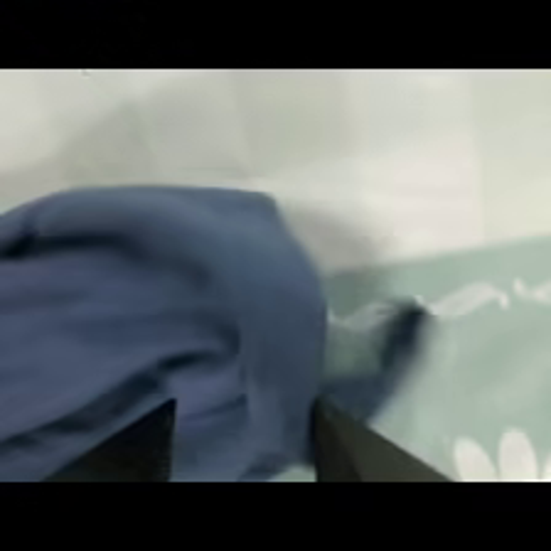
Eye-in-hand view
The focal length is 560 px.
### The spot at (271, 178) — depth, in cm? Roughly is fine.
Approx. 23 cm.

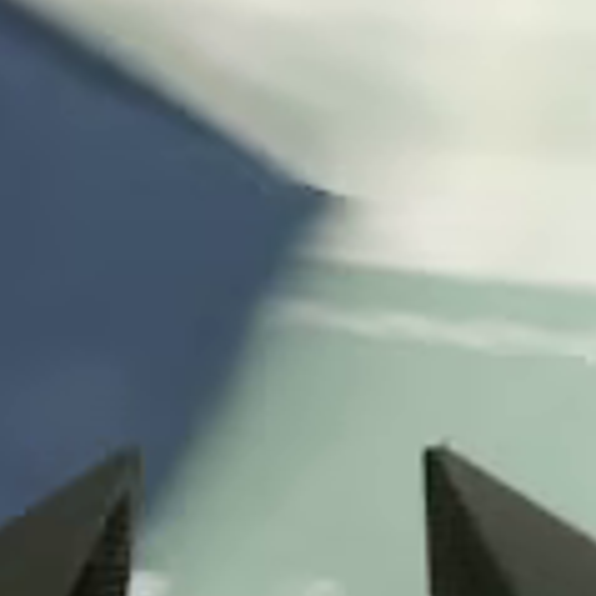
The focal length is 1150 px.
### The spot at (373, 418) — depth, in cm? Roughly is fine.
Approx. 39 cm.

